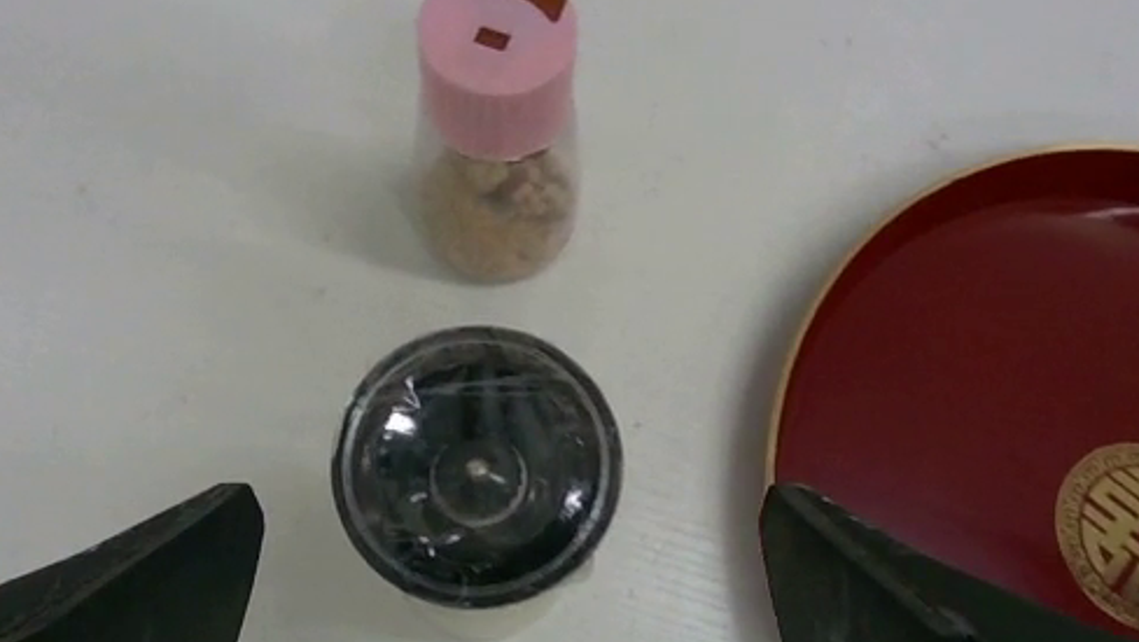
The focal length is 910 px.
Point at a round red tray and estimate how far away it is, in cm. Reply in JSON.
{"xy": [1044, 381], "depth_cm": 34.7}
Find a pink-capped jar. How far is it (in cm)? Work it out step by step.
Pixel: (498, 31)
Endpoints: (421, 122), (573, 122)
Apparent span = 573 - 421 = 152 px
Real span: about 4.7 cm
Depth = focal length * real span / apparent span = 910 * 4.7 / 152 = 28.1 cm
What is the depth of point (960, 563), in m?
0.32
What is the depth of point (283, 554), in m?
0.32
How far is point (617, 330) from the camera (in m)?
0.35
